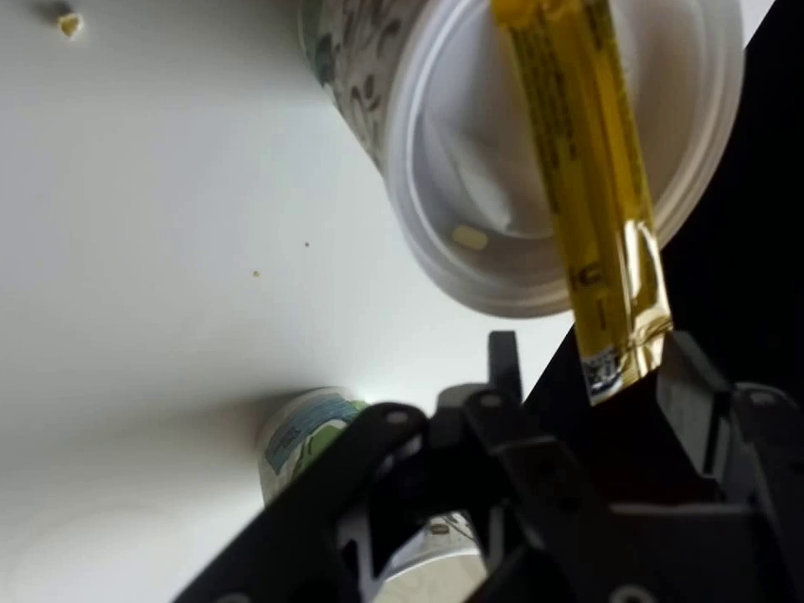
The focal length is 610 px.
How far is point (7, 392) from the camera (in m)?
0.221
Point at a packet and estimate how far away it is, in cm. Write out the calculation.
Pixel: (585, 168)
Endpoints: (548, 200), (645, 176)
Apparent size = √((645 - 548)² + (200 - 176)²) = 100 px
Physical size ≈ 2.4 cm
Distance = focal length × physical size / apparent size = 610 × 2.4 / 100 = 14.6 cm
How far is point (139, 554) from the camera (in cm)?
29.0
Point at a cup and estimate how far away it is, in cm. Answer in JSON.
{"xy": [472, 272], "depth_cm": 14.3}
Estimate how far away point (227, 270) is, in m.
0.238
